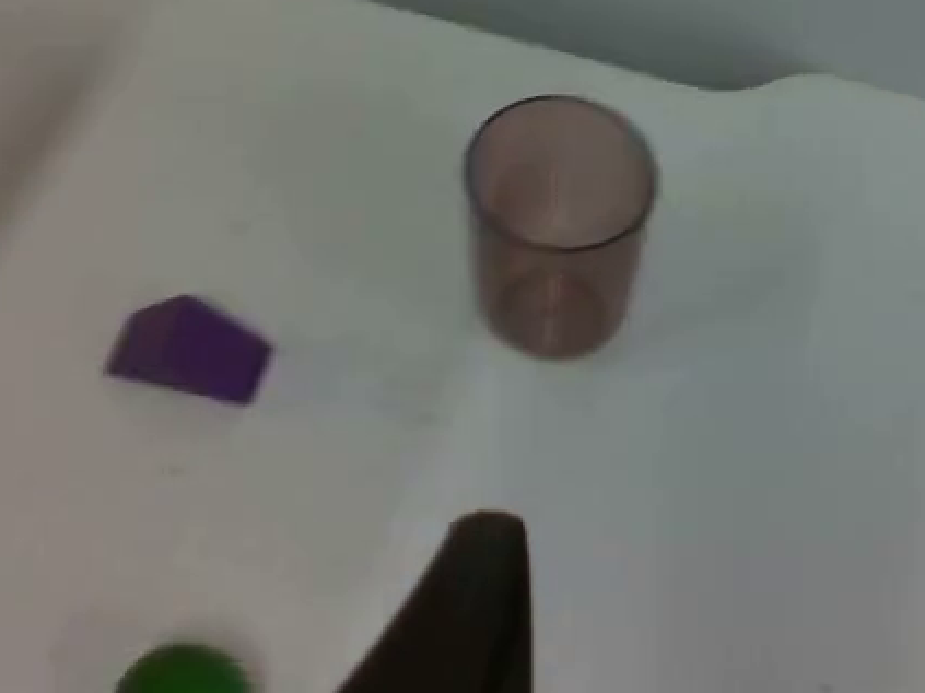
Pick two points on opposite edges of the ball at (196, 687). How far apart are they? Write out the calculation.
Real size ≈ 4.2 cm
Opposite edges: (116, 687), (252, 687)
Apparent size = 252 - 116 = 136 px
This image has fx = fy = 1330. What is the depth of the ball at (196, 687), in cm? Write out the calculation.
Distance = focal length × real size / apparent size = 1330 × 4.2 / 136 = 41.1 cm
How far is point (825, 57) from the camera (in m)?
0.64
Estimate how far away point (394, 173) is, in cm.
59.6
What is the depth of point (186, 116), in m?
0.60
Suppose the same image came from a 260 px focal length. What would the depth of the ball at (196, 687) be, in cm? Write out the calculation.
Distance = focal length × real size / apparent size = 260 × 4.2 / 136 = 8.0 cm
